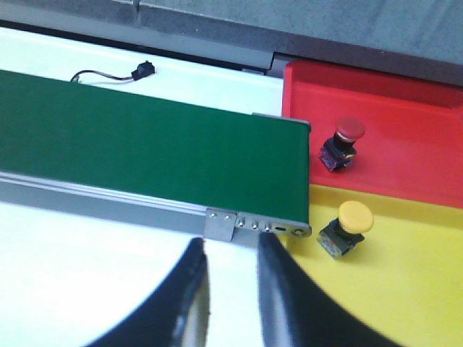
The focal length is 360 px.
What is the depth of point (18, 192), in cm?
44.1
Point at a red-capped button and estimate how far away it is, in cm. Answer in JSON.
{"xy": [341, 142], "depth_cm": 46.4}
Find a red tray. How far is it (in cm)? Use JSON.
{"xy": [405, 137], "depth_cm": 56.2}
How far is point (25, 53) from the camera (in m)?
0.588
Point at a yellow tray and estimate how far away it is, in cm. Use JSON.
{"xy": [405, 289], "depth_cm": 41.3}
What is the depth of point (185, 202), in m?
0.376
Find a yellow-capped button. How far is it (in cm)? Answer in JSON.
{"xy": [344, 225], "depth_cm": 37.5}
